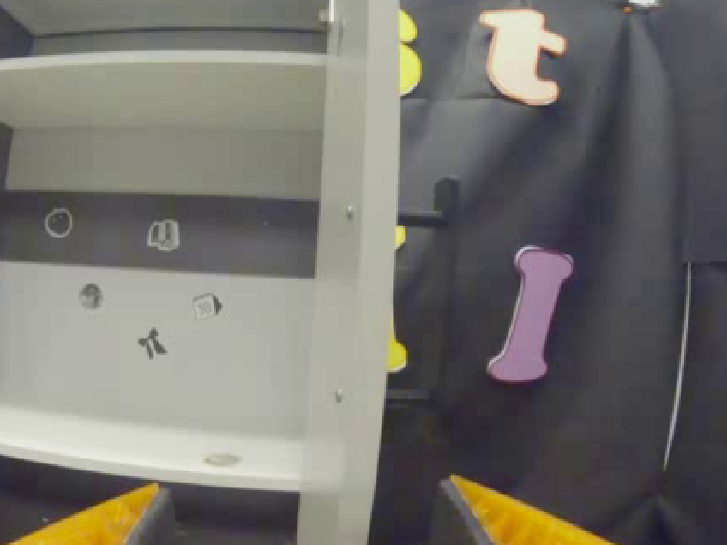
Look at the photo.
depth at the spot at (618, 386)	101.7cm
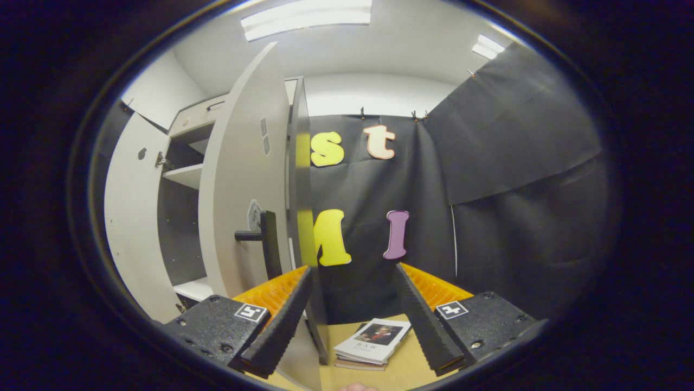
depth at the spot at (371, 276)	80.8cm
